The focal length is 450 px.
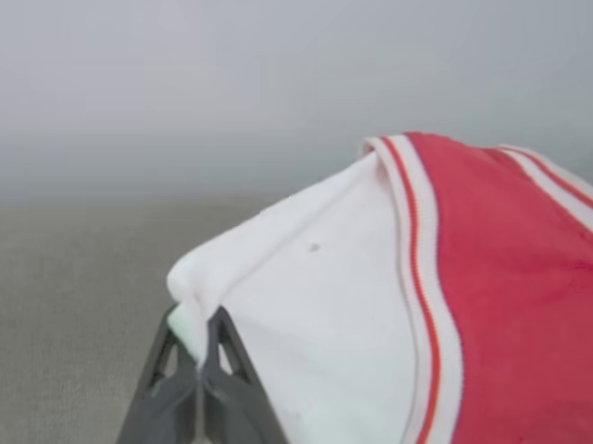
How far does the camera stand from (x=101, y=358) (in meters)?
0.304

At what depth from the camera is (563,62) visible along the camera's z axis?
0.464 meters

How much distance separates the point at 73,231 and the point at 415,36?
0.335 metres

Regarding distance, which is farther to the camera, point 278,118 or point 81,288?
point 278,118

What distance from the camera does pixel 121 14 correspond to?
1.102ft

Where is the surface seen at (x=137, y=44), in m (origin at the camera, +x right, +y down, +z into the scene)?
(-0.131, -0.148, 0.360)

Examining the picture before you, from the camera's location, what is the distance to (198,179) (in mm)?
508

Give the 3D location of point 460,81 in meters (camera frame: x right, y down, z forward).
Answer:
(0.148, -0.129, 0.461)

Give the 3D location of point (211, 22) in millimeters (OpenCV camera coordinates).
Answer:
(-68, -159, 358)

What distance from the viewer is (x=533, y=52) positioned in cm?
44.8

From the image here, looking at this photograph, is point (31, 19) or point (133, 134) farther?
point (133, 134)

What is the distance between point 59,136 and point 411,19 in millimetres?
339

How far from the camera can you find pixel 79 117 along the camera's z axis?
40.9 centimetres

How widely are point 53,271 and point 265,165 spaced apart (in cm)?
25.8

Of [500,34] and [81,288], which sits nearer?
[81,288]

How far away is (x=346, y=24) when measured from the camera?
1.267 feet

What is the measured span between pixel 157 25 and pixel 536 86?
359mm

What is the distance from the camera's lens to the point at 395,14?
0.386 m

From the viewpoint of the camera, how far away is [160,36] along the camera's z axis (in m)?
0.359

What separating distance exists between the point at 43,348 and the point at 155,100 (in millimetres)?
244

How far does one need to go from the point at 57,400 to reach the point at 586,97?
0.558 meters
